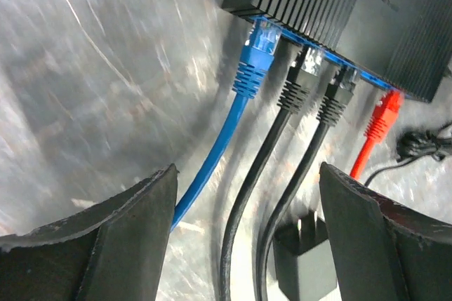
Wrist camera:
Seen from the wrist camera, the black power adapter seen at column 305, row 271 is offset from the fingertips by 3.5 cm right.
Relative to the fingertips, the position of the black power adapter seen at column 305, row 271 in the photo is lower.
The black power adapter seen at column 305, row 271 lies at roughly 18.8 cm from the camera.
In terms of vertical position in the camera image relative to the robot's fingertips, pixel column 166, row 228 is further down.
